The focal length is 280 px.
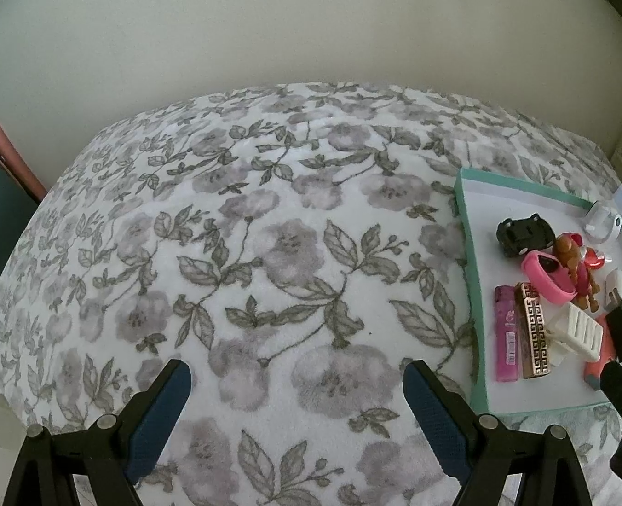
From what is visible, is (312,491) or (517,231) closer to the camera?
(312,491)

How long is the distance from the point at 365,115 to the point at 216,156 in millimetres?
221

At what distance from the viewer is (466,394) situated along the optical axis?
0.17 m

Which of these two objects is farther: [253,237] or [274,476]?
[253,237]

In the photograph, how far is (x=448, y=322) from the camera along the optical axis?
202 mm

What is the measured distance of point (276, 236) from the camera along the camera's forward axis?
0.27 metres

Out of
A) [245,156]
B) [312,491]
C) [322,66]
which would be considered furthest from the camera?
[322,66]

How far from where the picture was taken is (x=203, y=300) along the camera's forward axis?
241mm

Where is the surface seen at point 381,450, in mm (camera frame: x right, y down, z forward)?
(51, 134, 157)

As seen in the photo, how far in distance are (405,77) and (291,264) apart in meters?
0.44

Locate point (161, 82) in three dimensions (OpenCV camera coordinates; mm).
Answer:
(-342, -421, 516)

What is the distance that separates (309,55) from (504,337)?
21.13 inches

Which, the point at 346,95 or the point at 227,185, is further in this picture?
the point at 346,95

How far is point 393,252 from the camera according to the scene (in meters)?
0.24

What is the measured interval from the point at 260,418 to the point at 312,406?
4.0 cm

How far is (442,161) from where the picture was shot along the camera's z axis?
0.30 metres

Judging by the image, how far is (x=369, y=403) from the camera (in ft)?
0.58

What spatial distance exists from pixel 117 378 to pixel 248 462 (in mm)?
152

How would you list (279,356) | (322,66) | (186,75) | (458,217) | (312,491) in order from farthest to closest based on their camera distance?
(186,75) → (322,66) → (458,217) → (279,356) → (312,491)

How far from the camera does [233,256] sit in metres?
0.26

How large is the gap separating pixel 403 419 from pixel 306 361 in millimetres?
85

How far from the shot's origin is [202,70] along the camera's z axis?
1.616 ft

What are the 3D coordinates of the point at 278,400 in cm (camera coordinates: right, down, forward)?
(-2.3, 10.7, 18.6)
